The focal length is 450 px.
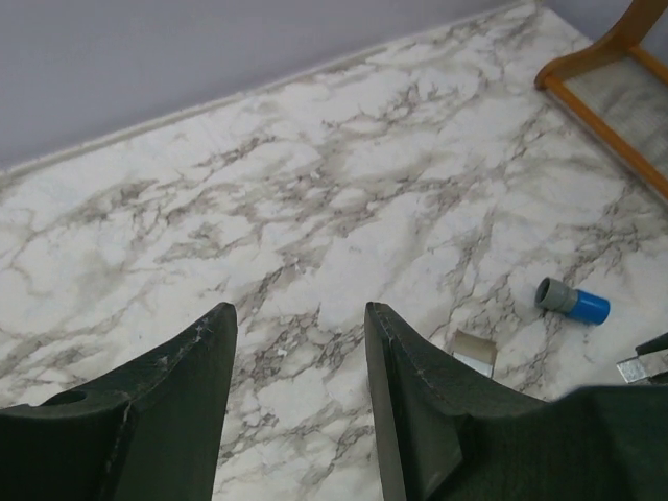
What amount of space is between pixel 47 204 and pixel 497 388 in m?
0.496

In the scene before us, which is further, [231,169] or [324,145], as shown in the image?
[324,145]

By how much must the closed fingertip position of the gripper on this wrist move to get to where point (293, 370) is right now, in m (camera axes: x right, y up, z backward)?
(-0.025, -0.083, -0.243)

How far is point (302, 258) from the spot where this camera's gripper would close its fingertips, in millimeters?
301

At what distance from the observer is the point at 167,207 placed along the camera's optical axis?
464 mm

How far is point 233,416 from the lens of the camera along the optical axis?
36.6 cm

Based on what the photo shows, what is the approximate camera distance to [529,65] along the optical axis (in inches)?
25.46

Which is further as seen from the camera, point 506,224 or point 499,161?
point 499,161

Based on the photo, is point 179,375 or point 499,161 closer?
point 179,375

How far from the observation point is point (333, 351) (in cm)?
40.3

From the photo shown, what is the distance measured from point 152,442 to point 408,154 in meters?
0.499

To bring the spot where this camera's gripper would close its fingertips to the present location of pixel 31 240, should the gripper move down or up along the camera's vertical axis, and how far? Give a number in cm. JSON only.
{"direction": "up", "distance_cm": 3.0}

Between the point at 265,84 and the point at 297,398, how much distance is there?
39.2 centimetres

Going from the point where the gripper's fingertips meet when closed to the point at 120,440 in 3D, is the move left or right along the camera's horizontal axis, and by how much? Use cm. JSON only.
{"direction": "left", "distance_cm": 1.8}

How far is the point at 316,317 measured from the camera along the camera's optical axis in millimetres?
418

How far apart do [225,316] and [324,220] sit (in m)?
0.351

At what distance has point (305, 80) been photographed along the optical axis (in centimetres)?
58.4

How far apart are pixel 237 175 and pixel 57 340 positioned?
0.773 feet

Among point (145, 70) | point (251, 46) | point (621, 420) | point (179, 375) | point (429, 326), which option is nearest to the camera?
point (621, 420)

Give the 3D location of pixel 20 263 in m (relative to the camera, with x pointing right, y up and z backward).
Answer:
(-0.295, -0.012, -0.415)

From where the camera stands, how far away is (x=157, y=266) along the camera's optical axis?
1.405 feet

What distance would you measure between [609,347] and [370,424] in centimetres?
24.6

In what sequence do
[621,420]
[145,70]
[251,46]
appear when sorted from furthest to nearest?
[251,46]
[145,70]
[621,420]

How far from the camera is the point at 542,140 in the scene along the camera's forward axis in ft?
1.870

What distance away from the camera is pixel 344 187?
0.500m

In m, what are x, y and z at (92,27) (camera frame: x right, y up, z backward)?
(-0.223, 0.205, -0.410)

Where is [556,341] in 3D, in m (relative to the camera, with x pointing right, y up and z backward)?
(0.212, -0.087, -0.431)
